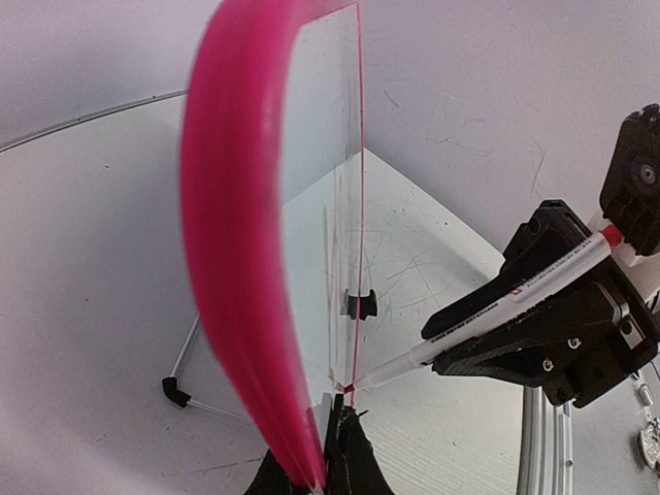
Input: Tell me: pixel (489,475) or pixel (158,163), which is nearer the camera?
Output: pixel (489,475)
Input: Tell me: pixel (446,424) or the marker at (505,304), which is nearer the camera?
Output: marker at (505,304)
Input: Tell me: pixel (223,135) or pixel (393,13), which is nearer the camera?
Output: pixel (223,135)
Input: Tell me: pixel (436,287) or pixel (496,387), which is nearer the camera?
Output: pixel (496,387)
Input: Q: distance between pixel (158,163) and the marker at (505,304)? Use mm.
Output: 412
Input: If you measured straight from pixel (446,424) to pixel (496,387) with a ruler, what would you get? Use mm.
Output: 119
